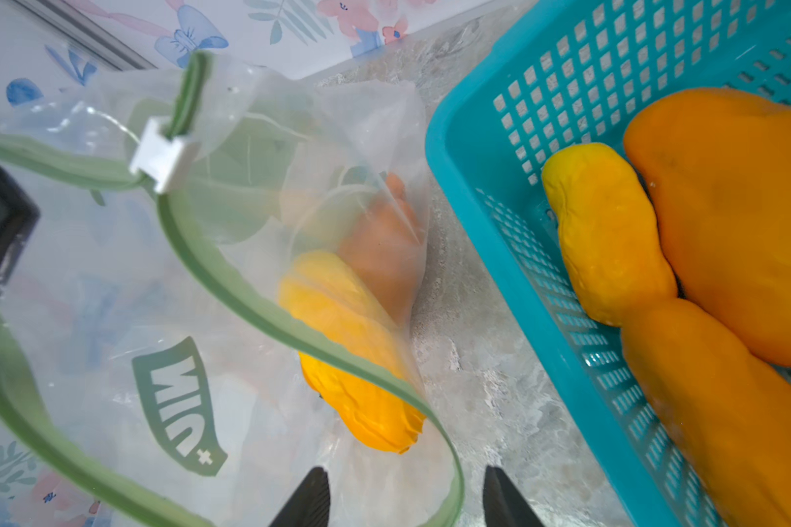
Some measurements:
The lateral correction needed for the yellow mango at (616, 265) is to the right.
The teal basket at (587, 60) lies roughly 24.1 centimetres from the fingertips.
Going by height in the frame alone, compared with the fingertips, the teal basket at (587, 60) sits higher.
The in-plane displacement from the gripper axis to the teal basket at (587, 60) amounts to 10.7 centimetres right and 11.8 centimetres up.
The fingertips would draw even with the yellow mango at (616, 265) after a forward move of 11.6 centimetres.
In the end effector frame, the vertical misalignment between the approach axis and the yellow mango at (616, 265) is 1.7 centimetres up.
